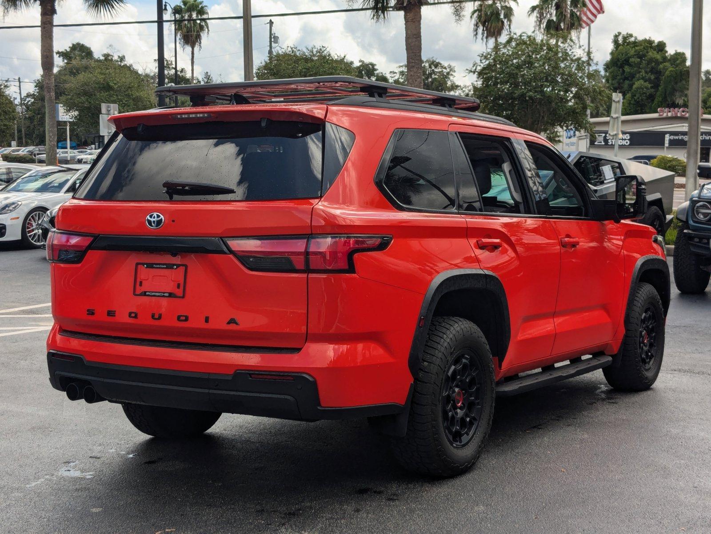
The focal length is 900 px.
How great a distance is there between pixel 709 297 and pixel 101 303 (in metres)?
8.77

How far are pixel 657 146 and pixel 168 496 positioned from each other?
69.7m

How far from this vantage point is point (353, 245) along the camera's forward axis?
12.5 feet

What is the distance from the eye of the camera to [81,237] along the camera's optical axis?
423 centimetres

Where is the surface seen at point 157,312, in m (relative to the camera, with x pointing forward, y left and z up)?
(4.00, 0.88, -0.20)

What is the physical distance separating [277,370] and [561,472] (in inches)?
68.1

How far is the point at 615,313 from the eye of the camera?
5.96m

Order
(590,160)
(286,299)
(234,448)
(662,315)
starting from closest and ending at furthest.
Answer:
(286,299) → (234,448) → (662,315) → (590,160)

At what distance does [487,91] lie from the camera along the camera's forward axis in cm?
2611

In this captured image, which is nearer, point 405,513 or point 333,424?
point 405,513

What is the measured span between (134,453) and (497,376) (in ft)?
6.74

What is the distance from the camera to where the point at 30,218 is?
17.5m

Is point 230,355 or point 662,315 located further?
point 662,315

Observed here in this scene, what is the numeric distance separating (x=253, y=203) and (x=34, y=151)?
77880mm

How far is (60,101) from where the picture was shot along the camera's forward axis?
78.6 m

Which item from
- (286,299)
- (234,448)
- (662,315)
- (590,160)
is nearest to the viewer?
(286,299)

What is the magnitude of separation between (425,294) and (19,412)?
3.12 m

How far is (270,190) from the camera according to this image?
3.88 meters

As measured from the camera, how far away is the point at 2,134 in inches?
2544

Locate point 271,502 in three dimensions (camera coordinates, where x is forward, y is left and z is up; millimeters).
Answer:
(4172, 392, -1093)

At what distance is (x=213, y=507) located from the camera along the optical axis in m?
4.11

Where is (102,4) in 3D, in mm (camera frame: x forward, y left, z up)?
(31672, 8929, 9259)
